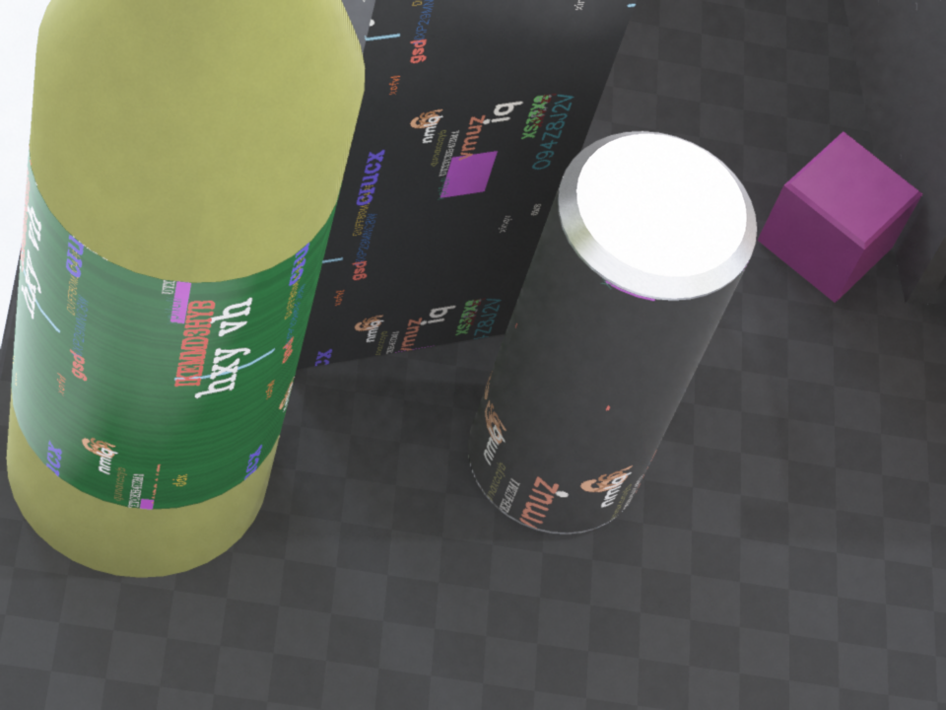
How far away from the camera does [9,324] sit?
760mm

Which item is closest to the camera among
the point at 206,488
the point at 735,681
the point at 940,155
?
the point at 206,488

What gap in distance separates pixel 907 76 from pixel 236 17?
34.6 centimetres

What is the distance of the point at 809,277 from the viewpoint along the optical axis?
0.822 meters

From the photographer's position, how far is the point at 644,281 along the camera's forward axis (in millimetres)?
647

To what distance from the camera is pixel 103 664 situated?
2.318 ft

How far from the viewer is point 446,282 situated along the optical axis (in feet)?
2.471

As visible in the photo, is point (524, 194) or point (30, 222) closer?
point (30, 222)

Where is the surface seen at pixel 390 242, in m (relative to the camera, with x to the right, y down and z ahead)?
(-0.023, -0.032, 0.724)

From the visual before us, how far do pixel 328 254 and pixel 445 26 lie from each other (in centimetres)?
9.9

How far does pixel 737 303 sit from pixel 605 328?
0.525 ft

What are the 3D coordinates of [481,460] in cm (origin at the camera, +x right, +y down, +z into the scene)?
(0.2, 3.1, 74.8)

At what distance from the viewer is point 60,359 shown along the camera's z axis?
64.5cm

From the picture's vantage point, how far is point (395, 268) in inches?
29.03

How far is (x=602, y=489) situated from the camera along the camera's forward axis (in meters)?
0.732

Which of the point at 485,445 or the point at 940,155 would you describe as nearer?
the point at 485,445

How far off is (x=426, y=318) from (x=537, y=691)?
0.119m
